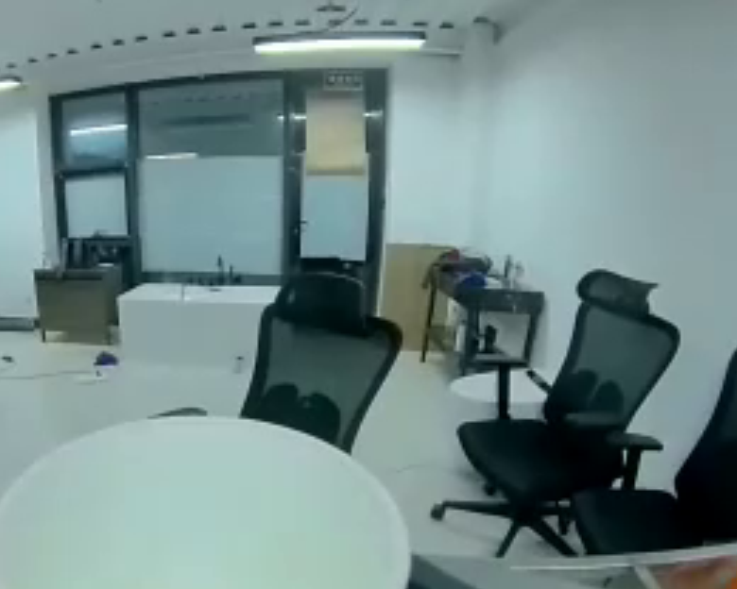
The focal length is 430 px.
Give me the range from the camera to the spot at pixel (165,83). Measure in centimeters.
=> That's 380.8 cm.
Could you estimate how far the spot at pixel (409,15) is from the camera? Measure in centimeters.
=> It's about 342.6 cm away.
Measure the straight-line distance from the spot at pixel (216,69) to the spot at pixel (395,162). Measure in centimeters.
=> Best guess: 188.3 cm.
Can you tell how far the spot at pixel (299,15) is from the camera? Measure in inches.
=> Roughly 131.9 in from the viewpoint.
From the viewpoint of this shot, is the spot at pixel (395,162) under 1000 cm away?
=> yes
